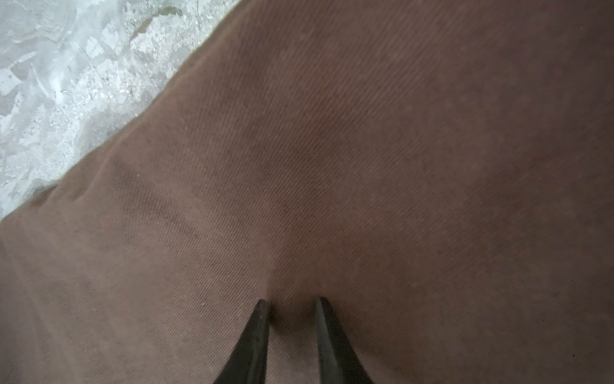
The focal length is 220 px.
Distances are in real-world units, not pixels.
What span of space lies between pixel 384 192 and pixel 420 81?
0.127ft

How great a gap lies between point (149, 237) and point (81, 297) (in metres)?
0.076

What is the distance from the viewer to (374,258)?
8.7 cm

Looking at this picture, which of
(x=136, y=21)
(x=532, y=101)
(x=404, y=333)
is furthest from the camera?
(x=136, y=21)

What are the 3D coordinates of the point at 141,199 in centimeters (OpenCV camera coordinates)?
(-8.1, 0.5, 11.5)

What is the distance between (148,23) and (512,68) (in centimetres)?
16.4

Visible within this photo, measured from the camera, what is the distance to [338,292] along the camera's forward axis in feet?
0.300

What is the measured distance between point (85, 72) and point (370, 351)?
8.68 inches

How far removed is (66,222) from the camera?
0.139 meters

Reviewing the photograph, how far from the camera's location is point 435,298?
8.3 cm

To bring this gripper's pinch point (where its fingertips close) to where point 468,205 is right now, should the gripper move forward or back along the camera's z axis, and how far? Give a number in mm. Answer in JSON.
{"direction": "back", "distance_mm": 18}

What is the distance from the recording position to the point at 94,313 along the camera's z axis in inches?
5.34

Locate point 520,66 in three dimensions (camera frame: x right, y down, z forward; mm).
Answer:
(70, -35, 66)

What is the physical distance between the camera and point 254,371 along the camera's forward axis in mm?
61

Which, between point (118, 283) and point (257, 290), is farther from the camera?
point (118, 283)

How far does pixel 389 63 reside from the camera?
76mm

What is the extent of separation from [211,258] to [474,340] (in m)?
0.115

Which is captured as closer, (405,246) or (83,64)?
(405,246)

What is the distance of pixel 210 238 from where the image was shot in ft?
0.354

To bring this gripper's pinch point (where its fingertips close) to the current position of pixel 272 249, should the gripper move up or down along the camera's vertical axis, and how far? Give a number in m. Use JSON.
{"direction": "up", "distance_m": 0.025}

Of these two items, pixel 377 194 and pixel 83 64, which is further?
pixel 83 64

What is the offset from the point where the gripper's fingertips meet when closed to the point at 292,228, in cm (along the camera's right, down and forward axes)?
(0.1, -3.4, 0.0)

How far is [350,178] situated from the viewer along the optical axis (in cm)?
8.7

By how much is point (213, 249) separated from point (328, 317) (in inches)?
2.47

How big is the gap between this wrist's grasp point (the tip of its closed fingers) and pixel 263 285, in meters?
0.017

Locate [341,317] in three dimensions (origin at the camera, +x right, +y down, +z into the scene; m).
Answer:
(0.021, 0.052, 0.092)

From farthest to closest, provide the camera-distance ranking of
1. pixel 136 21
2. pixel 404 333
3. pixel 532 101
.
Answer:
pixel 136 21 > pixel 404 333 > pixel 532 101
